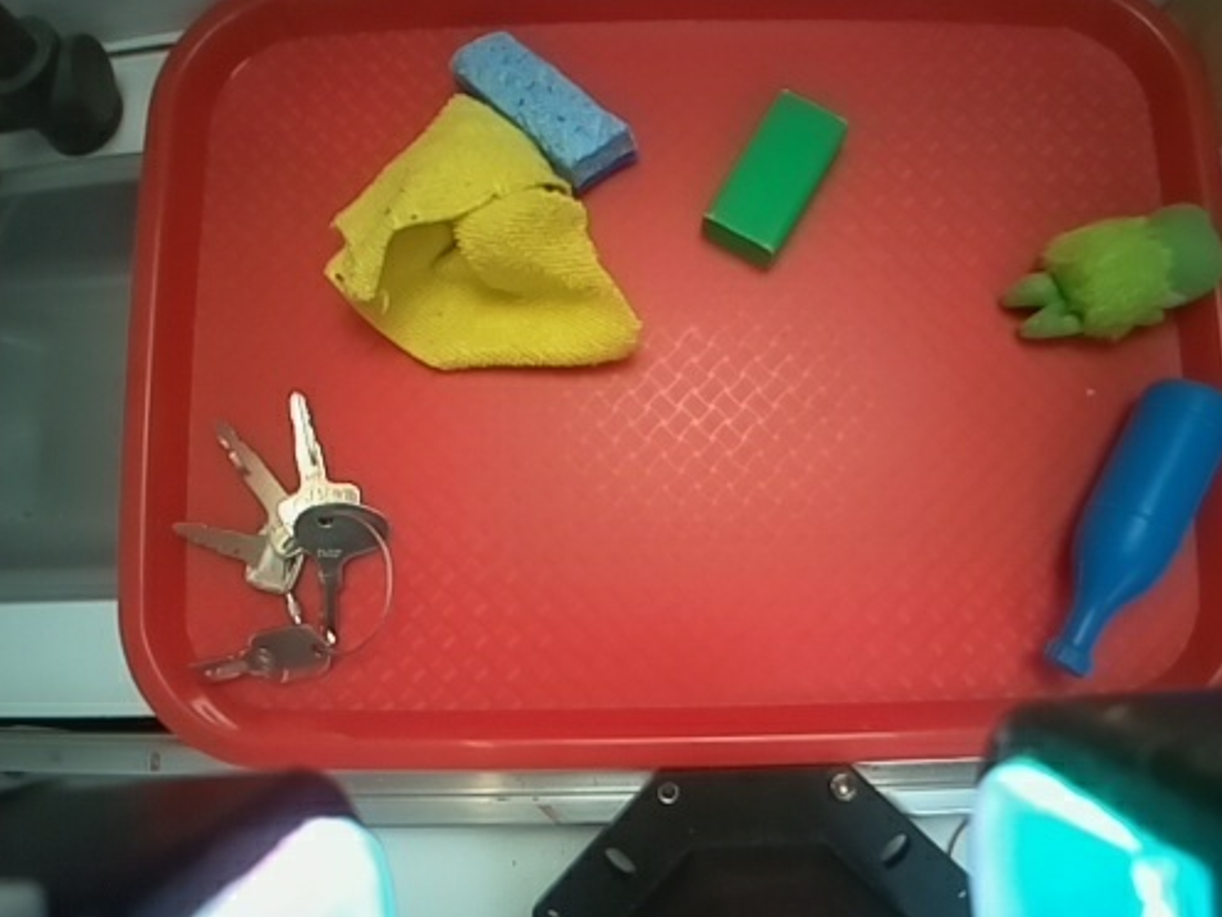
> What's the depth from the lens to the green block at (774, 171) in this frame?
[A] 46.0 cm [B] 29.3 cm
[B] 29.3 cm
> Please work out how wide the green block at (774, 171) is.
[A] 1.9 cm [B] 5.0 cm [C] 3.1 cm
[C] 3.1 cm
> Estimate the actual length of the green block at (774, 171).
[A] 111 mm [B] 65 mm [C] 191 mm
[B] 65 mm
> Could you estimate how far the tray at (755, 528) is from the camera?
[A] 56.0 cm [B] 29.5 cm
[B] 29.5 cm
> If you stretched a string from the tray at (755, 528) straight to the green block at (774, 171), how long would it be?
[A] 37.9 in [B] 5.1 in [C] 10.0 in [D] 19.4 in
[B] 5.1 in
